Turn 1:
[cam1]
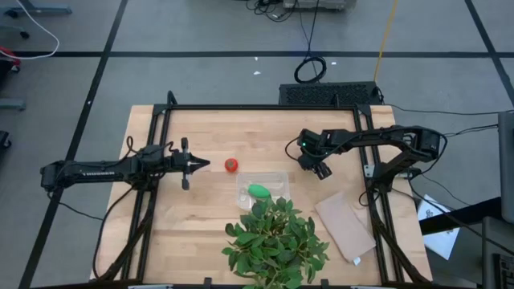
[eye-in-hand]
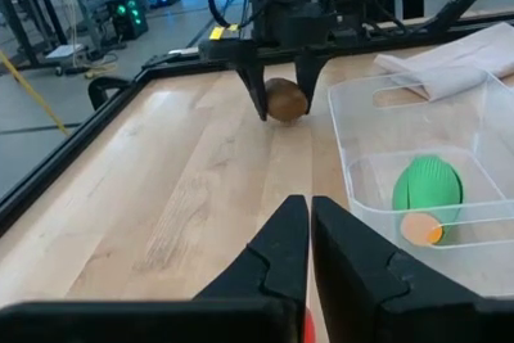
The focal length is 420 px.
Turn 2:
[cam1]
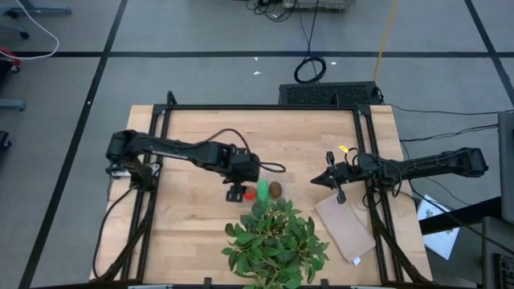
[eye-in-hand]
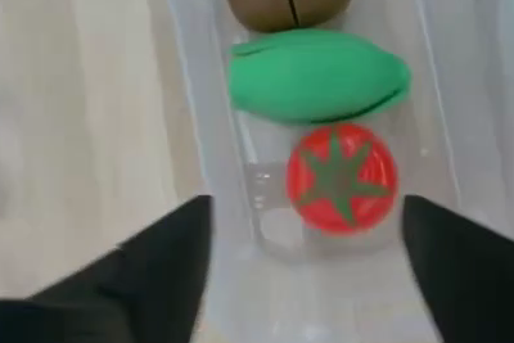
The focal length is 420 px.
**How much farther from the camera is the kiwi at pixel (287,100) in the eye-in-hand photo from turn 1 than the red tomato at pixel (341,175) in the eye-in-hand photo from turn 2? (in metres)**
0.290 meters

